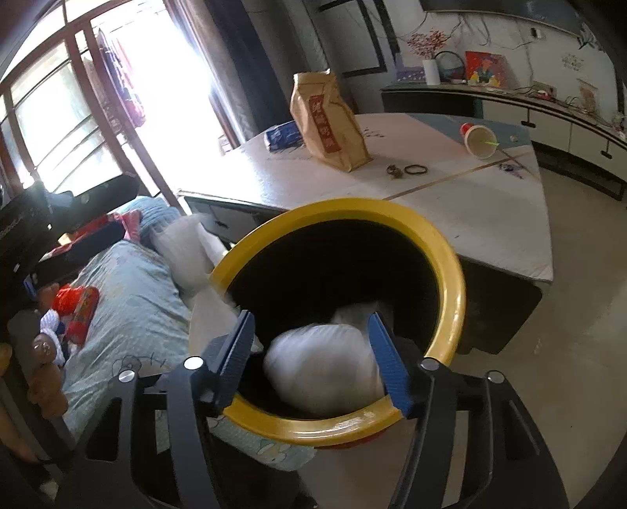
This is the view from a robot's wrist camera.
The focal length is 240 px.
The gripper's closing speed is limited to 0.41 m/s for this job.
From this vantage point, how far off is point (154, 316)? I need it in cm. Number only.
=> 24.0
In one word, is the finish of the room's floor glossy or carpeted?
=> Glossy
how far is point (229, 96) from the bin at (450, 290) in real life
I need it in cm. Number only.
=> 182.2
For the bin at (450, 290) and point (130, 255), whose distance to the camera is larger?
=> point (130, 255)
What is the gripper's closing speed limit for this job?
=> The closing speed limit is 0.41 m/s.
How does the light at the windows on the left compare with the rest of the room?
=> The windows are very bright and washed out, while the rest of the room is dimmer.
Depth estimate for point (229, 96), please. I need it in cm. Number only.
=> 137.0
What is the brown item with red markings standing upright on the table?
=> It is a brown paper-like bag.
